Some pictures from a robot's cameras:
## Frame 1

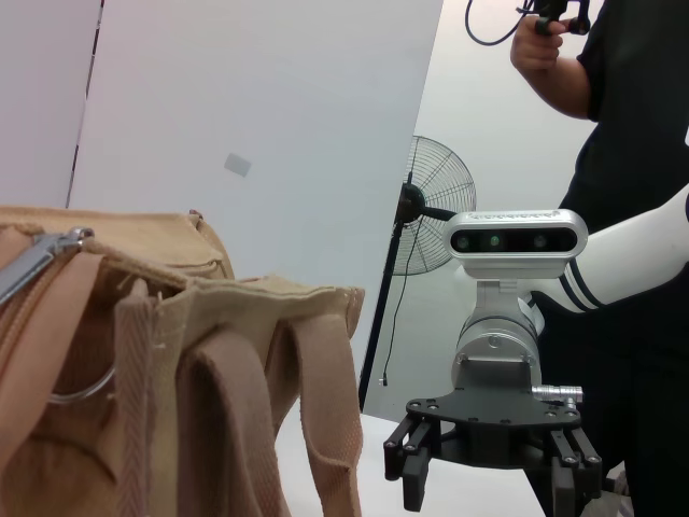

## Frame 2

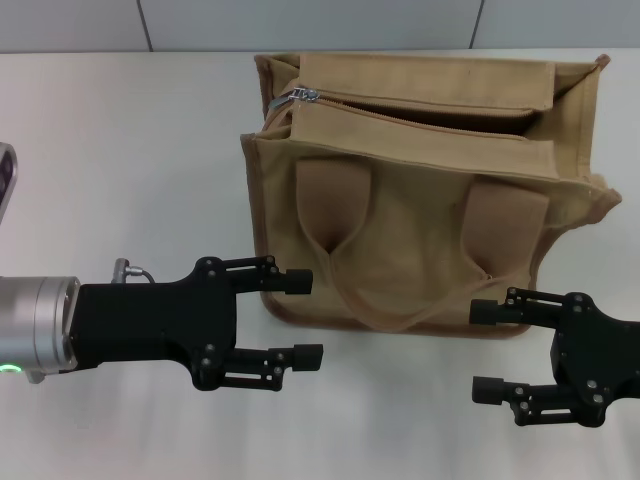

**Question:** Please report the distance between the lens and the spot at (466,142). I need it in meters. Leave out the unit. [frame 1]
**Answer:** 2.46

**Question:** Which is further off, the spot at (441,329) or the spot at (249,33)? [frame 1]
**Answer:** spot at (441,329)

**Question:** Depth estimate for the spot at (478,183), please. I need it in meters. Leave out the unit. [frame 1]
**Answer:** 2.46

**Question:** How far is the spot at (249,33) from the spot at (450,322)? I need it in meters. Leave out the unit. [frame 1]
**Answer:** 1.79

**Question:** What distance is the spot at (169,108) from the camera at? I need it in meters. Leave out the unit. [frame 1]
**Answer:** 0.84

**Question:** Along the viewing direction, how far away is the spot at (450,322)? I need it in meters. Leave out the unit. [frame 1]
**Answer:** 2.45

